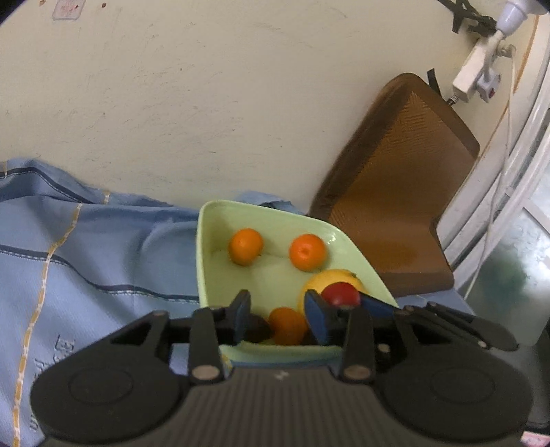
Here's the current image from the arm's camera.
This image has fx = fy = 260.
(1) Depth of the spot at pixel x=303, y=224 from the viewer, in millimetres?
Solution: Depth: 290 millimetres.
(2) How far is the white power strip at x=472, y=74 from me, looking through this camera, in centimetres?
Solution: 23.6 centimetres.
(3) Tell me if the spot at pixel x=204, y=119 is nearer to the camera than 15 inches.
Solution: Yes
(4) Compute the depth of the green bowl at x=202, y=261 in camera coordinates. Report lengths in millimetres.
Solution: About 172 millimetres.
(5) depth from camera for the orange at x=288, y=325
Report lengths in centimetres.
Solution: Close to 17.9 centimetres.
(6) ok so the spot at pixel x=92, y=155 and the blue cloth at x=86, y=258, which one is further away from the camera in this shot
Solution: Probably the spot at pixel x=92, y=155.
